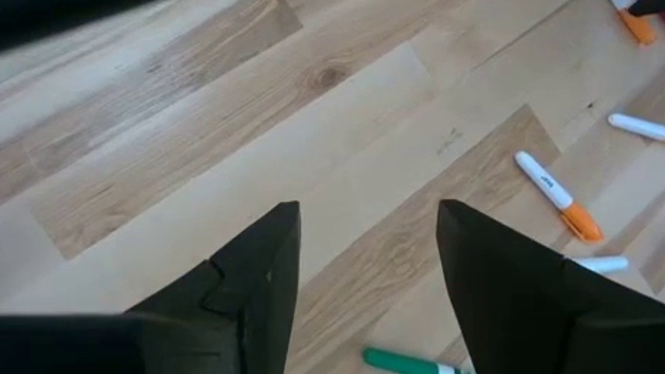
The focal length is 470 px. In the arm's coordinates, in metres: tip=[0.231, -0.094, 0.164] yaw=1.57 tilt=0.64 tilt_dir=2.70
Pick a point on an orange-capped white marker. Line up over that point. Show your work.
Orange-capped white marker: at (575, 215)
Where the gripper would land: (261, 238)
Gap right in the picture ≈ 0.219 m
Gap up in the picture ≈ 0.015 m
Picture right, in the arm's axes = (cos(yaw), sin(yaw)) = (cos(1.57), sin(1.57)) = (0.001, 1.000)
Picture up, in the arm's axes = (-sin(yaw), cos(yaw)) = (-1.000, 0.001)
Move = gap right · picture right + gap up · picture up = 0.219 · (0.001, 1.000) + 0.015 · (-1.000, 0.001) = (-0.015, 0.219) m
Goal = tip + move = (0.231, -0.094) + (-0.015, 0.219) = (0.216, 0.125) m
Length of the move = √((-0.015)² + 0.219²) = 0.220 m
Lined up to begin with (within 0.02 m)? 0.220 ≥ 0.02, so no
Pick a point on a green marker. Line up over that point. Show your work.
Green marker: at (434, 373)
Where the gripper would land: (261, 238)
Gap right in the picture ≈ 0.107 m
Gap up in the picture ≈ -0.081 m
Picture right, in the arm's axes = (cos(yaw), sin(yaw)) = (cos(1.57), sin(1.57)) = (0.001, 1.000)
Picture up, in the arm's axes = (-sin(yaw), cos(yaw)) = (-1.000, 0.001)
Move = gap right · picture right + gap up · picture up = 0.107 · (0.001, 1.000) + (-0.081) · (-1.000, 0.001) = (0.081, 0.107) m
Goal = tip + move = (0.231, -0.094) + (0.081, 0.107) = (0.312, 0.013) m
Length of the move = √(0.081² + 0.107²) = 0.134 m
Lined up to begin with (within 0.02 m)? 0.134 ≥ 0.02, so no
